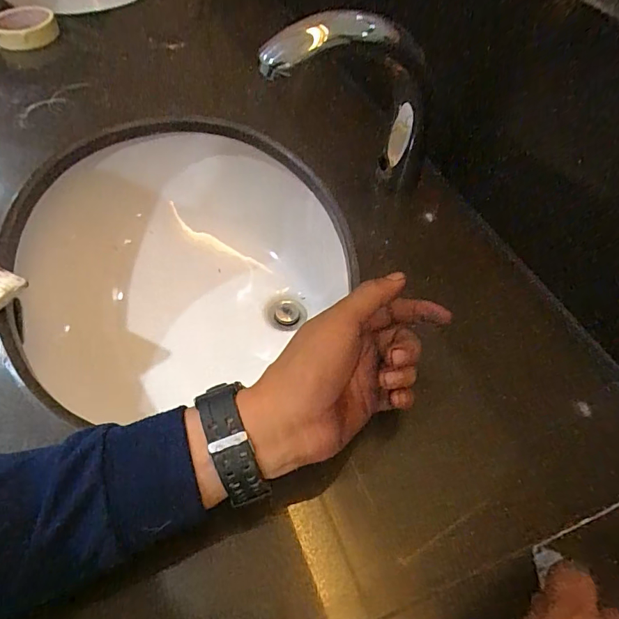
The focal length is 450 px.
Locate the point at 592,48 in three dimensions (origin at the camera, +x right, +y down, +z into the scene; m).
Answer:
(0.268, -0.248, 0.450)

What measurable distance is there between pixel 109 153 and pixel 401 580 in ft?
2.11

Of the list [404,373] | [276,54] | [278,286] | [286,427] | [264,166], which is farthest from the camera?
[278,286]

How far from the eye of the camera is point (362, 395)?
0.32 m

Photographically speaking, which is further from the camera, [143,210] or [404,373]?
[143,210]

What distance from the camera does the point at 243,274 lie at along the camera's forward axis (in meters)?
0.66

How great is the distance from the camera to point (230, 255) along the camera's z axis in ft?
2.22

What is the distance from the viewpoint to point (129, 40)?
2.929ft

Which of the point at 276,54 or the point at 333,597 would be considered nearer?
the point at 276,54

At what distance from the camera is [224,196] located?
656 mm

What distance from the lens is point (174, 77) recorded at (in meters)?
1.06

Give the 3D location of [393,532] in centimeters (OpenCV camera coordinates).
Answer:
(9.7, 25.9, 52.1)

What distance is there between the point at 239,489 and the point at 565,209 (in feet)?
1.78

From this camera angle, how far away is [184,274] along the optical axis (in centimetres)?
66.2

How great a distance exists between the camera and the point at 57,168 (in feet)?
1.79

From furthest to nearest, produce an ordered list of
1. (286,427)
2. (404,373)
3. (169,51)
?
(169,51), (404,373), (286,427)

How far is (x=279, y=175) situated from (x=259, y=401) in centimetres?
40.5

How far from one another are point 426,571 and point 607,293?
445 mm

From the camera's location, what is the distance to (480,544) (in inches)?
19.34

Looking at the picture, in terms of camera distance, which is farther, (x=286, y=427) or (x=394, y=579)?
(x=394, y=579)

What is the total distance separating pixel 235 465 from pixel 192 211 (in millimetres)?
504

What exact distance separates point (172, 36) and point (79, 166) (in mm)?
525

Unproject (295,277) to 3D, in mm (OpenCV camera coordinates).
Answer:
(-21, -46, 658)
